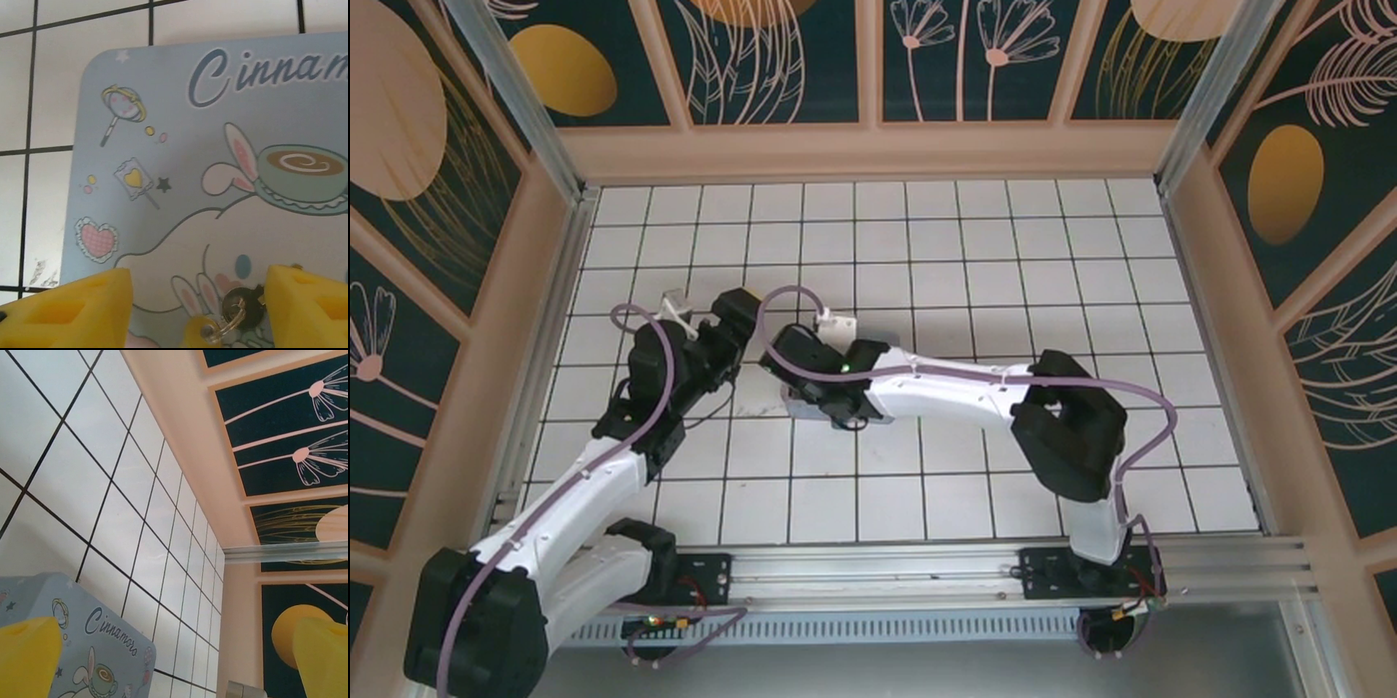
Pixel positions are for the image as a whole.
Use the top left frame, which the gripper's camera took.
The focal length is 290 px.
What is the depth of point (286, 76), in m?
0.101
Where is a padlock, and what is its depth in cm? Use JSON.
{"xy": [243, 300], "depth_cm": 9.7}
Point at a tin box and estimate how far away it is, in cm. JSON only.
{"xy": [179, 143], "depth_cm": 10.8}
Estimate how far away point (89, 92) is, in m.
0.120
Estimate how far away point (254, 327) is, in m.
0.095
